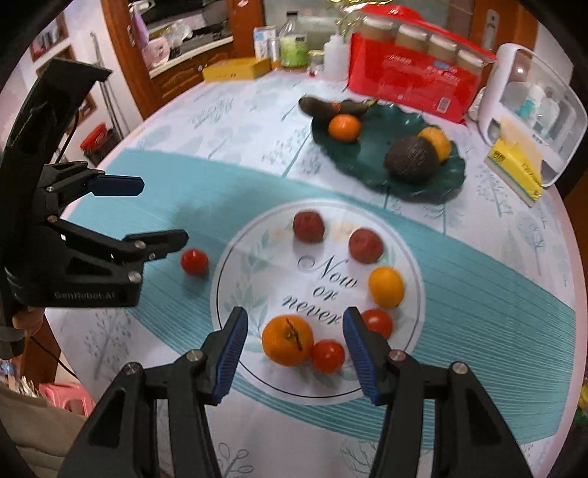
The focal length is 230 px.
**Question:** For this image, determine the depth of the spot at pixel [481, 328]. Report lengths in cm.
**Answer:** 16.6 centimeters

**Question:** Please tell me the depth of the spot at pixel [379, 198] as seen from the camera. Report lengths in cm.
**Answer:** 24.6 centimeters

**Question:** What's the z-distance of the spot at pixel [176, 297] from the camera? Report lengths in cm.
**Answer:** 19.9 centimeters

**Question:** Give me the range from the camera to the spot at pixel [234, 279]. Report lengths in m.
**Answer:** 0.206 meters

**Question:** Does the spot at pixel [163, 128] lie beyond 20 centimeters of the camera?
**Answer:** yes

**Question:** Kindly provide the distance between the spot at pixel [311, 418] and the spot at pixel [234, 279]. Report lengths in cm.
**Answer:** 14.4 centimeters

